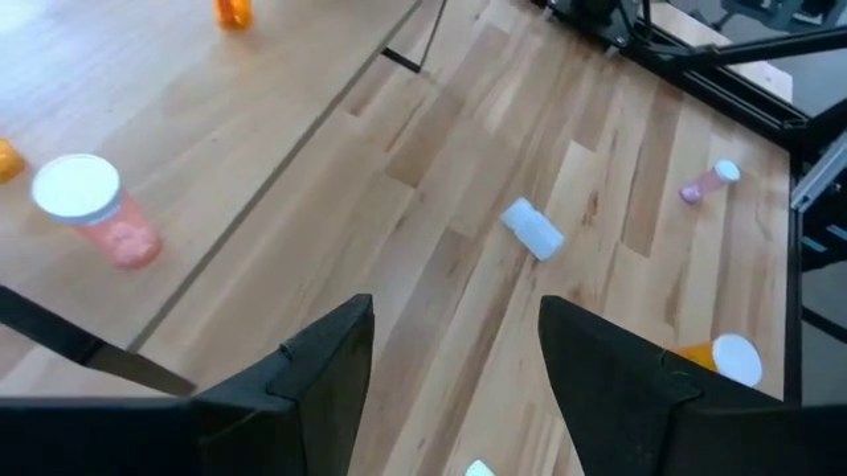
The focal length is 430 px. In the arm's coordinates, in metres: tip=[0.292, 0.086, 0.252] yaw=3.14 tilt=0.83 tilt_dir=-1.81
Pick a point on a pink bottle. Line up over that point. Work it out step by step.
Pink bottle: pixel (98, 210)
Where the gripper would land: (357, 405)
Offset right in the picture: about -0.118 m
Offset up in the picture: about 0.047 m
Picture right, in the arm's axes = (cos(yaw), sin(yaw)) = (cos(3.14), sin(3.14)) = (-1.000, 0.002)
Picture up, in the arm's axes = (-sin(yaw), cos(yaw)) = (-0.002, -1.000)
Move = offset right * picture right + offset up * picture up = -0.118 * (-1.000, 0.002) + 0.047 * (-0.002, -1.000) = (0.118, -0.047) m
Target = tip + move = (0.292, 0.086) + (0.118, -0.047) = (0.410, 0.039) m
Distance to move = sqrt(0.118^2 + (-0.047)^2) = 0.127 m
Lined up before the move (within 0.02 m)? 0.127 >= 0.02, so no
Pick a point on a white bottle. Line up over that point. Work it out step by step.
White bottle: pixel (532, 228)
Where the gripper would land: (357, 405)
Offset right in the picture: about 0.159 m
Offset up in the picture: about 0.165 m
Picture right, in the arm's axes = (cos(yaw), sin(yaw)) = (cos(3.14), sin(3.14)) = (-1.000, 0.002)
Picture up, in the arm's axes = (-sin(yaw), cos(yaw)) = (-0.002, -1.000)
Move = offset right * picture right + offset up * picture up = 0.159 * (-1.000, 0.002) + 0.165 * (-0.002, -1.000) = (-0.159, -0.165) m
Target = tip + move = (0.292, 0.086) + (-0.159, -0.165) = (0.133, -0.079) m
Distance to move = sqrt((-0.159)^2 + (-0.165)^2) = 0.229 m
Lined up before the move (within 0.02 m)? 0.229 >= 0.02, so no
